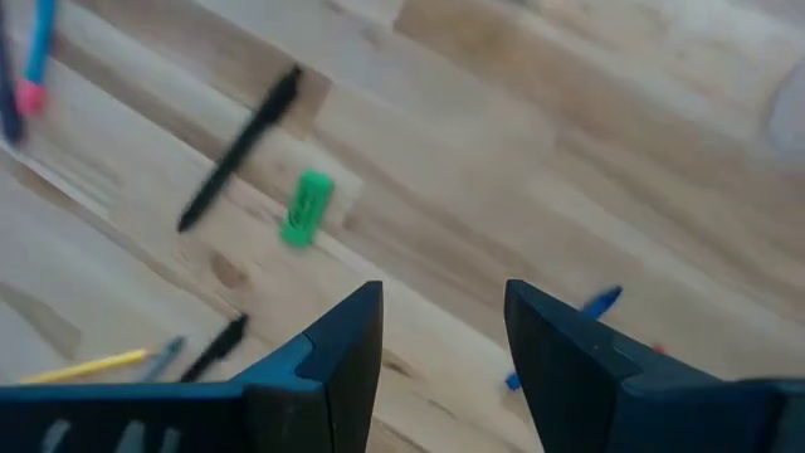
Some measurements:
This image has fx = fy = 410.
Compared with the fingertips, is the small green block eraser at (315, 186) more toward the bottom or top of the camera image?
The small green block eraser at (315, 186) is nearer the top of the camera image than the fingertips.
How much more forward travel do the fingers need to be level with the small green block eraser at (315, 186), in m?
0.159m or so.
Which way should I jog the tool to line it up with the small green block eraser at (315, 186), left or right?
My answer: left.
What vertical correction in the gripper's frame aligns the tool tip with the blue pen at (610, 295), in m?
It's 0.062m down.
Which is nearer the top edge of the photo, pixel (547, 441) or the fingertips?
The fingertips are closer to the top edge than pixel (547, 441).
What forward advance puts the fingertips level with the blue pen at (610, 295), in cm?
Still 10.7cm.
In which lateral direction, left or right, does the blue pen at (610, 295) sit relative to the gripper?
I'd say right.
